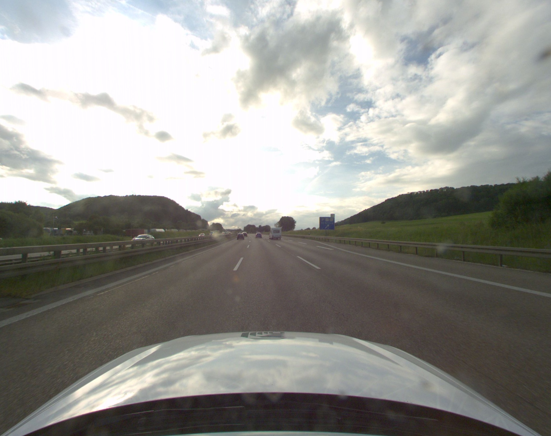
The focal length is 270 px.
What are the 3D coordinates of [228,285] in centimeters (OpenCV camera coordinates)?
(-143, 197, 780)

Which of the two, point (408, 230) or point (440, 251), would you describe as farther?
point (408, 230)

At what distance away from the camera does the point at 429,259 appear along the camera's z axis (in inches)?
545

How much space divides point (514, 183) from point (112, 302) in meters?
24.4

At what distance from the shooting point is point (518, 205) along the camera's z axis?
17.2 meters

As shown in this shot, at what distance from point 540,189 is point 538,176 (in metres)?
2.93

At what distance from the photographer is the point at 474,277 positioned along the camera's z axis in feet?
28.0

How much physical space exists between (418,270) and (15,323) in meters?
11.4

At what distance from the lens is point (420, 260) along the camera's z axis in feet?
44.3

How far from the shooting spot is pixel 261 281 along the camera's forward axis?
8.35m

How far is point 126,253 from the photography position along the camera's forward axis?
40.3 feet

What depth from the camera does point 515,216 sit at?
17.7m

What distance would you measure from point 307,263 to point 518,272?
7.44 metres

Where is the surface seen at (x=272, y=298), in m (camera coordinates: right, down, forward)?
(-0.10, 1.84, 6.13)

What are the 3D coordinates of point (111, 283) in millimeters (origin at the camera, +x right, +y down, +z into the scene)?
(-5298, 2089, 8189)

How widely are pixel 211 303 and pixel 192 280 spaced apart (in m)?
3.22

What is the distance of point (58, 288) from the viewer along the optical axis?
23.5 ft

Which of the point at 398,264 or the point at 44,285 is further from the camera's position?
the point at 398,264

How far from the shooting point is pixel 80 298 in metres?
6.26

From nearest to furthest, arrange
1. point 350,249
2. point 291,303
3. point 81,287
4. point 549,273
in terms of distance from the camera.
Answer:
1. point 291,303
2. point 81,287
3. point 549,273
4. point 350,249

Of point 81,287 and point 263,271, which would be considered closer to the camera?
point 81,287

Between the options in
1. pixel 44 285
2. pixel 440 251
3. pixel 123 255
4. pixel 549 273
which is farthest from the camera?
pixel 440 251

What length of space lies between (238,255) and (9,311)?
13890mm
